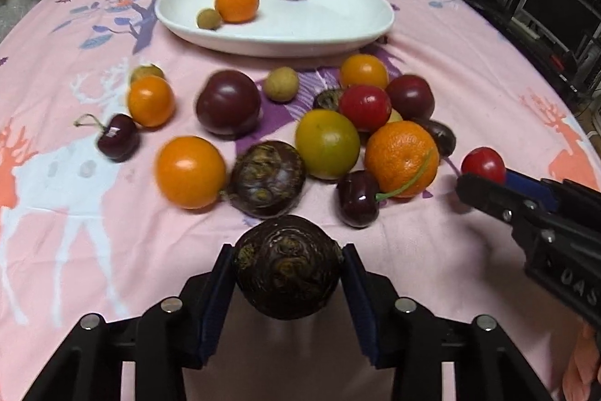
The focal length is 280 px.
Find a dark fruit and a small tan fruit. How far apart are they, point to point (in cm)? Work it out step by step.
Dark fruit: at (287, 262), depth ~ 10.1 cm
Small tan fruit: at (282, 82), depth ~ 18.5 cm
Gap across the image ~ 9.8 cm
Depth gap = 18.5 - 10.1 = 8.4 cm
Straight-line distance = sqrt(gap across the image**2 + depth gap**2) = sqrt(9.8**2 + 8.4**2) = 12.9 cm
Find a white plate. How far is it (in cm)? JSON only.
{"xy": [341, 16], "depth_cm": 28.6}
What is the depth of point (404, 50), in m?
0.261
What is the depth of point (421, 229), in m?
0.153
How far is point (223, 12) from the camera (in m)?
0.237
